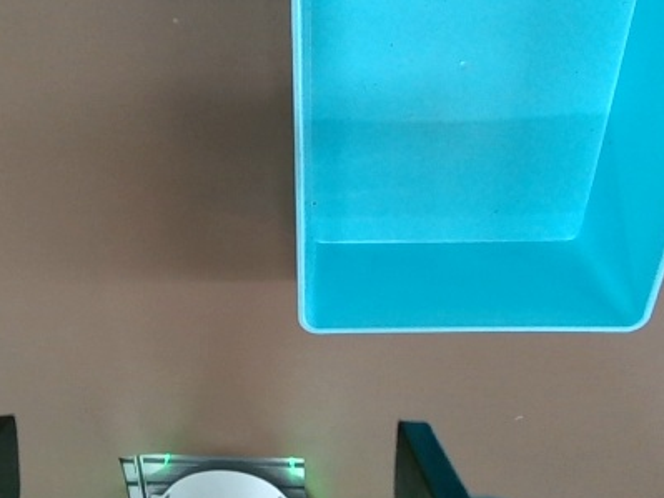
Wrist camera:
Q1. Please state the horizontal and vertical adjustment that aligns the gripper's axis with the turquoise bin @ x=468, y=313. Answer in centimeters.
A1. right by 16.5 cm, then down by 5.3 cm

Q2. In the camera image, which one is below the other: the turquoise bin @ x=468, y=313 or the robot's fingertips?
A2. the robot's fingertips

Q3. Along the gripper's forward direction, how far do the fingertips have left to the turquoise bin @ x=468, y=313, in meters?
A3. around 0.287 m

